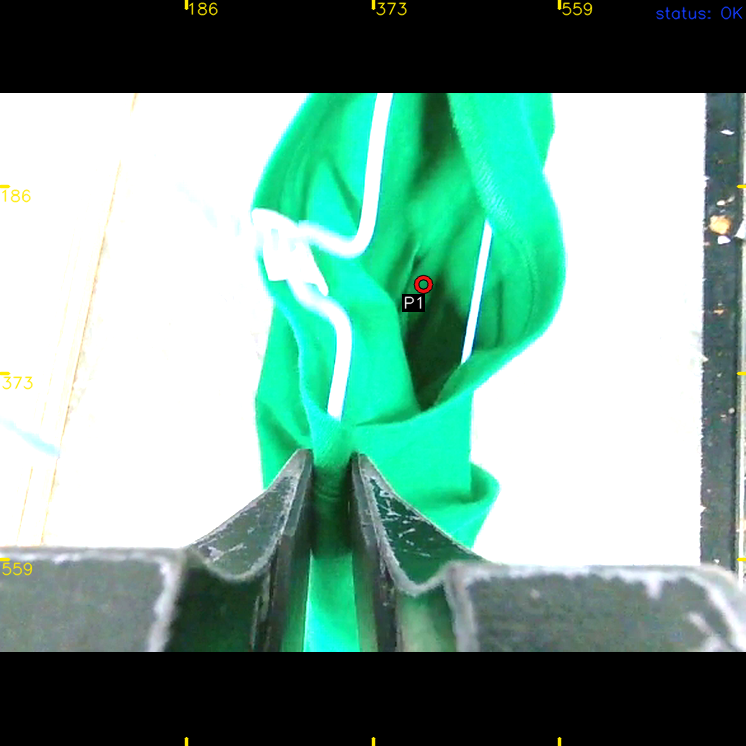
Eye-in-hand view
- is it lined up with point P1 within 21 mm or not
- Nope
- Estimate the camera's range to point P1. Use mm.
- I'd estimate 259 mm.
